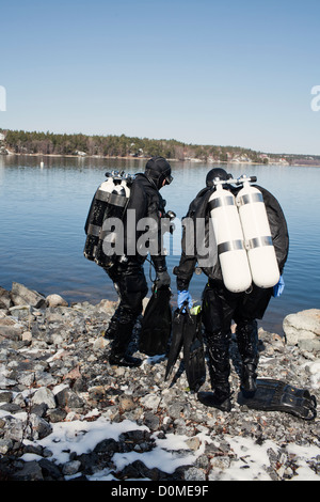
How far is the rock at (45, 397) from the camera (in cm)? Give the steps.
Endpoints: (31, 399), (54, 399)
True span ≈ 24.7 cm
Span in pixels = 54 - 31 = 23 px
Focal length ≈ 390 px
Distance from the camera = focal length * true span / span in pixels = 390 * 24.7 / 23 = 418.8 cm
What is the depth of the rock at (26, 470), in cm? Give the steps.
Endpoints: (13, 475), (43, 475)
True span ≈ 22.2 cm
Span in pixels = 43 - 13 = 30 px
Distance from the camera = focal length * true span / span in pixels = 390 * 22.2 / 30 = 288.6 cm
